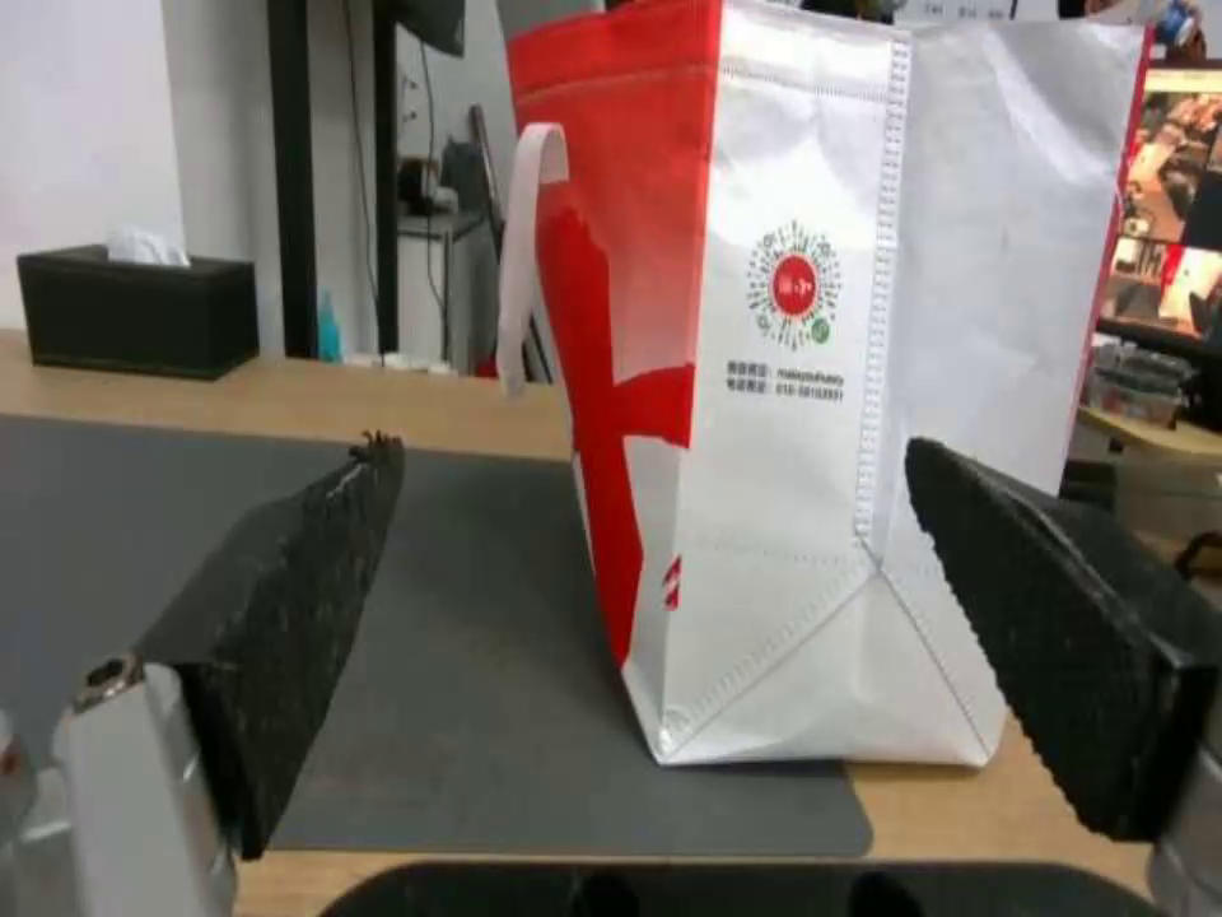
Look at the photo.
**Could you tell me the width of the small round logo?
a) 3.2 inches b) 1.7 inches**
b

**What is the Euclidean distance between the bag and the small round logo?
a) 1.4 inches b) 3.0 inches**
a

